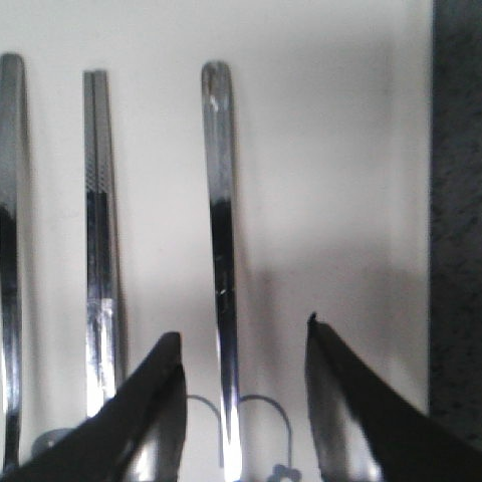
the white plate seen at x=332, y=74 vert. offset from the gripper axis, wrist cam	up 6.1 cm
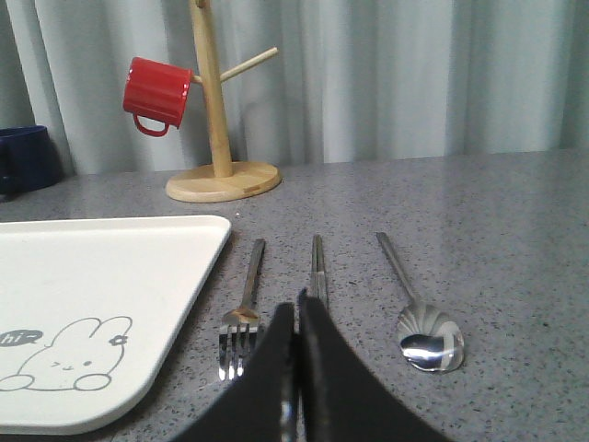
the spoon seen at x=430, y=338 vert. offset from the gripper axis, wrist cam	down 8.8 cm
